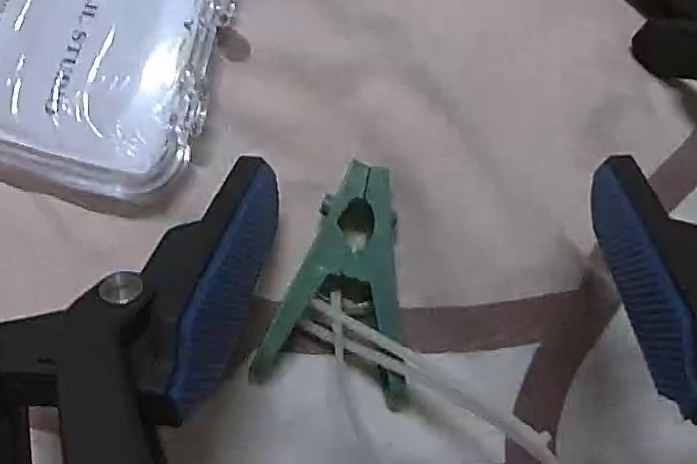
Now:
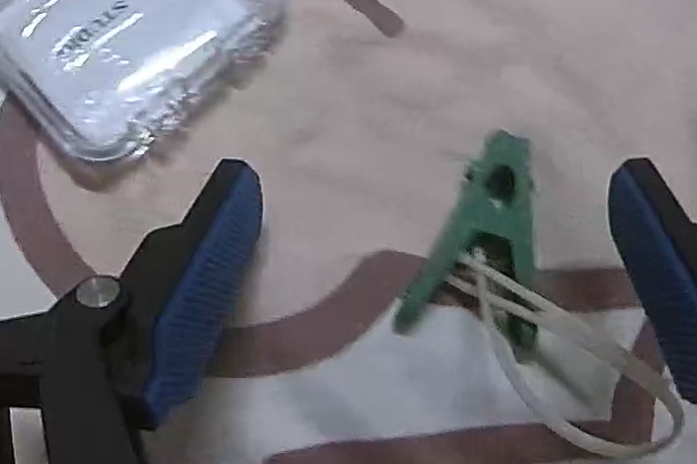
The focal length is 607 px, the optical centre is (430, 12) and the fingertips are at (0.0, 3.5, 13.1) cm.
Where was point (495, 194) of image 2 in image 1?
[352, 230]
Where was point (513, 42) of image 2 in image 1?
[371, 56]
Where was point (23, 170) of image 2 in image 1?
out of view
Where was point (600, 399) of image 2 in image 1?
[488, 444]
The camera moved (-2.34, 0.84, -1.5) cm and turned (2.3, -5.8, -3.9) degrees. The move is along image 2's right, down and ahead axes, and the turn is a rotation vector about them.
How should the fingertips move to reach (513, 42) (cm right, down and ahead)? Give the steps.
In image 1: (371, 56)
Lens distortion: small
Without the rotation = (371, 56) rotated by (-2.3, 5.8, 3.9) degrees = (429, 78)
Parallax in x = 429 - 513 = -84 px
Pixels from centre = 429 - 430 = -1 px
Depth = (focal length · move right - pixels from centre · move ahead) / parallax = (607 · (-2.34) - (-1) · (-1.5)) / (-84) = (-1420.38 - 1.5) / (-84) = -1421.88 / (-84) = 16.9 cm
Right of the camera = (x - centre x) · depth / focal length = (513 - 430) · 16.9 / 607 = 2.3 cm
Down from the camera = (y - centre y) · depth / focal length = (42 - 12) · 16.9 / 607 = 0.8 cm
From the fingertips = (right, down, depth) - fingertips = (2.3, 0.8, 16.9) - (0.0, 3.5, 13.1) = (2.3, -2.7, 3.8) cm
Between the fingers? no
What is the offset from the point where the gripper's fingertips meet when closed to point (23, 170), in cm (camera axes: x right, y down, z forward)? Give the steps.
In image 1: out of view, so can't triangulate
Estimated depth ≈ 11.6 cm
Right of the camera ≈ -9.6 cm
Down from the camera ≈ 3.7 cm
From the fingertips = (right, down, depth) - fingertips = (-9.6, 3.7, 11.6) - (0.0, 3.5, 13.1) = (-9.6, 0.2, -1.5) cm
Between the fingers? no
